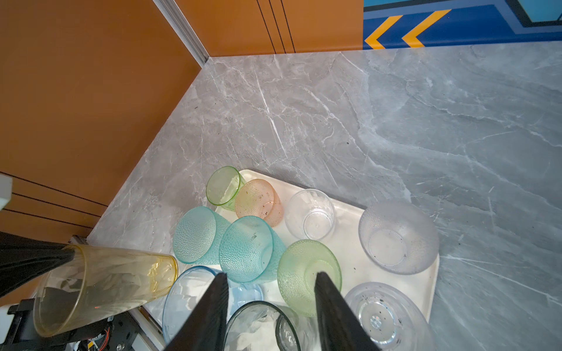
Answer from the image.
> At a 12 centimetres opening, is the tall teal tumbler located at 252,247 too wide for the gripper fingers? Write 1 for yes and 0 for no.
0
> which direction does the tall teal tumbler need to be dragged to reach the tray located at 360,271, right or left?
right
